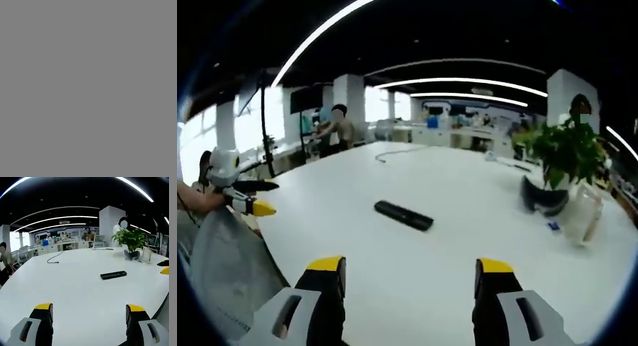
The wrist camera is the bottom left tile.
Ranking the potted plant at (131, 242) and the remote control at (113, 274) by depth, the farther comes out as the potted plant.
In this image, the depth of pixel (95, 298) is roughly 23.8 cm.
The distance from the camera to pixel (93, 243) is 277.1 cm.
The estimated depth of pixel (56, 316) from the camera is 16.6 cm.
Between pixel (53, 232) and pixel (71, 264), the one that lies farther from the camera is pixel (53, 232).
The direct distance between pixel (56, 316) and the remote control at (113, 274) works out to 31.9 cm.
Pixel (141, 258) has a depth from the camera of 57.8 cm.
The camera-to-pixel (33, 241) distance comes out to 503.9 cm.
